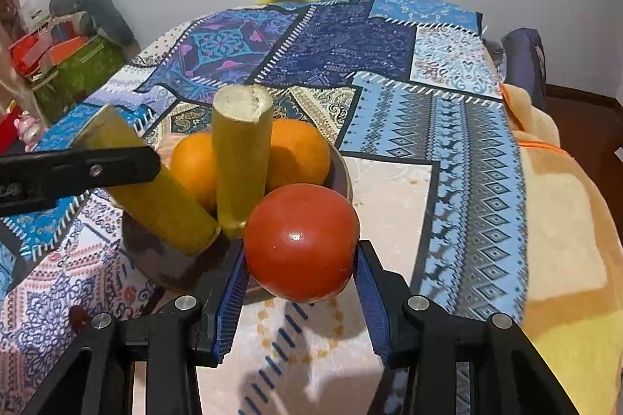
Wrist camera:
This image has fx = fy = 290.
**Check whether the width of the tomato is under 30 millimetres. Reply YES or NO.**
NO

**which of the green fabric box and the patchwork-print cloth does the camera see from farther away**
green fabric box

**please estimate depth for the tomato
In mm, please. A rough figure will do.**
100

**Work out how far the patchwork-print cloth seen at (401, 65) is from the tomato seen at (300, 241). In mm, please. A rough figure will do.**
323

